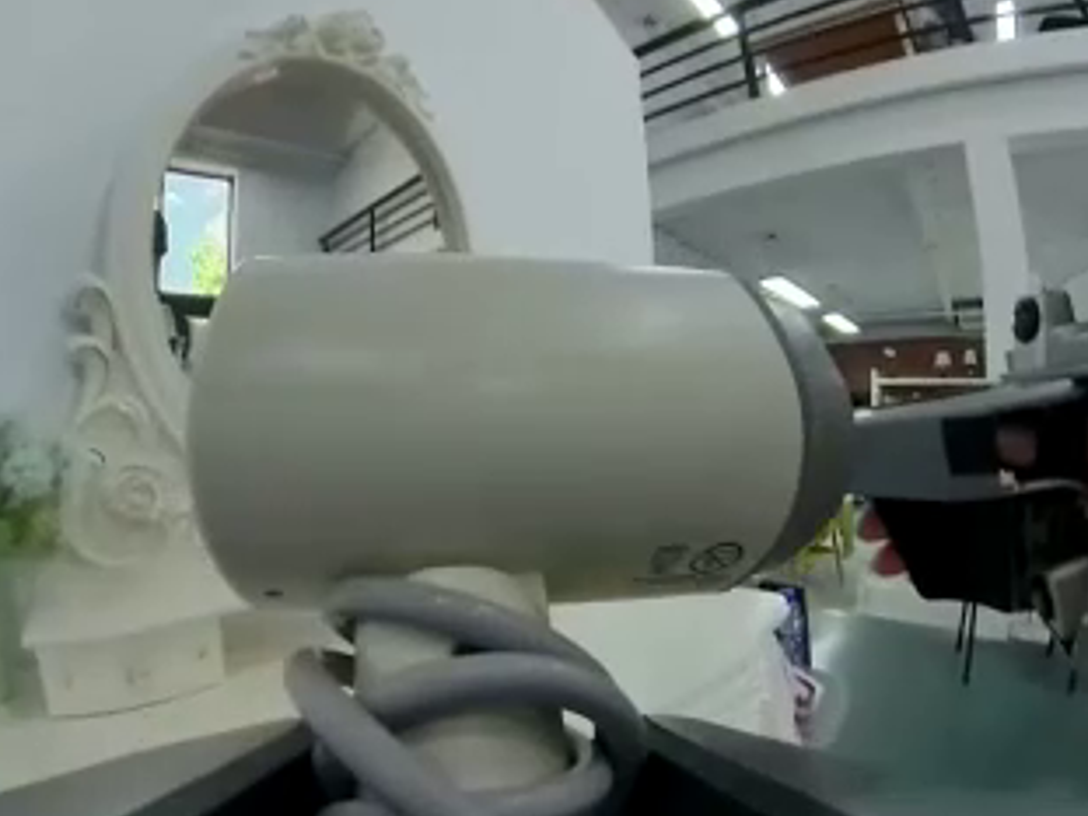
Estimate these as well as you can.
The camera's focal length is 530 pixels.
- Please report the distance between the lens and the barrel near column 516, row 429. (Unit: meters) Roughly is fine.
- About 0.07 meters
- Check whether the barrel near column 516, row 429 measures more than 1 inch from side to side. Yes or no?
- Yes
